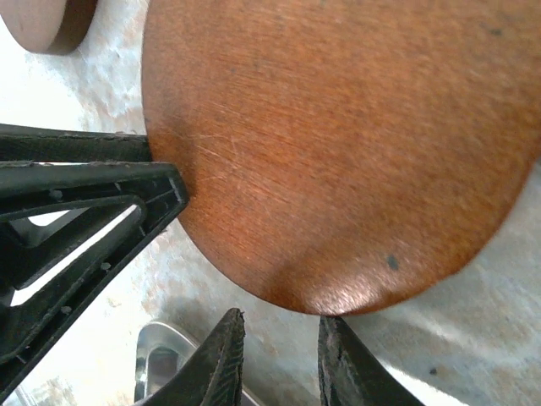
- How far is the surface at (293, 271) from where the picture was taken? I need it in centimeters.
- 8.8 centimeters
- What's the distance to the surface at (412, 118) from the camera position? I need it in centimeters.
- 6.2 centimeters
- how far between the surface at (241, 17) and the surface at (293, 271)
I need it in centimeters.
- 6.5 centimeters
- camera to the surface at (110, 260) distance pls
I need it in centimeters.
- 9.6 centimeters
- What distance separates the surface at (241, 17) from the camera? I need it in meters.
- 0.079 meters
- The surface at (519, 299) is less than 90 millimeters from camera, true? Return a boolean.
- True
